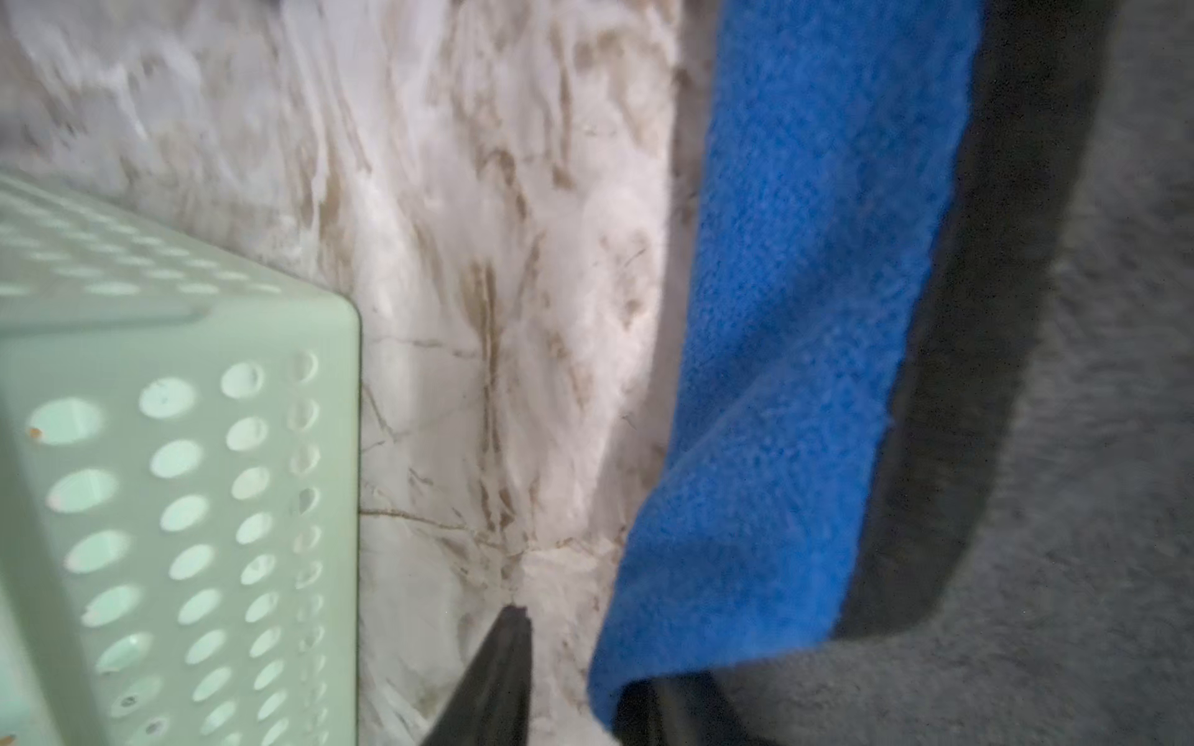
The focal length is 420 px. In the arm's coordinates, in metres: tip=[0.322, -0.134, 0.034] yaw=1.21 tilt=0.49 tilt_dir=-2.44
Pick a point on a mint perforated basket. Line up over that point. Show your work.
Mint perforated basket: at (180, 363)
Where the gripper would land: (625, 560)
Error right in the picture ~ -0.080 m
Error up in the picture ~ 0.054 m
Picture right, in the arm's axes = (cos(yaw), sin(yaw)) = (cos(1.21), sin(1.21)) = (0.353, 0.936)
Picture up, in the arm's axes = (-sin(yaw), cos(yaw)) = (-0.936, 0.353)
Move = error right * picture right + error up * picture up = -0.080 * (0.353, 0.936) + 0.054 * (-0.936, 0.353) = (-0.079, -0.056) m
Goal = tip + move = (0.322, -0.134) + (-0.079, -0.056) = (0.243, -0.190) m
Distance to move = sqrt((-0.079)**2 + (-0.056)**2) = 0.097 m
Lined up before the move (within 0.02 m)? 0.097 >= 0.02, so no
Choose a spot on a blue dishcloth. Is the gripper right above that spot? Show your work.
Blue dishcloth: at (843, 79)
Where the gripper would land: (625, 560)
Error right in the picture ~ 0.039 m
Error up in the picture ~ 0.100 m
Picture right, in the arm's axes = (cos(yaw), sin(yaw)) = (cos(1.21), sin(1.21)) = (0.353, 0.936)
Picture up, in the arm's axes = (-sin(yaw), cos(yaw)) = (-0.936, 0.353)
Move = error right * picture right + error up * picture up = 0.039 * (0.353, 0.936) + 0.100 * (-0.936, 0.353) = (-0.080, 0.072) m
Goal = tip + move = (0.322, -0.134) + (-0.080, 0.072) = (0.242, -0.062) m
Distance to move = sqrt((-0.080)**2 + 0.072**2) = 0.108 m
Lined up (within 0.02 m)? 0.108 >= 0.02, so no
